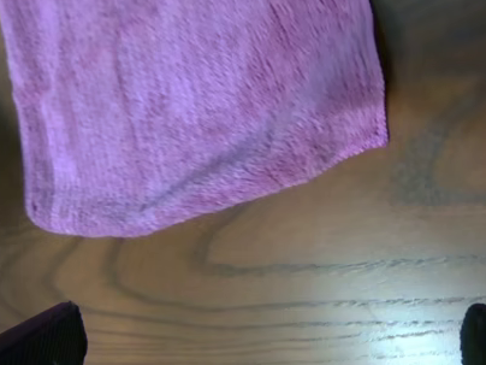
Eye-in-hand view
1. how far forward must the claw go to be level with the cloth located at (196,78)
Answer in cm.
16.1
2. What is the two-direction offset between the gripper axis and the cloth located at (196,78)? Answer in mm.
42 to the left and 36 up
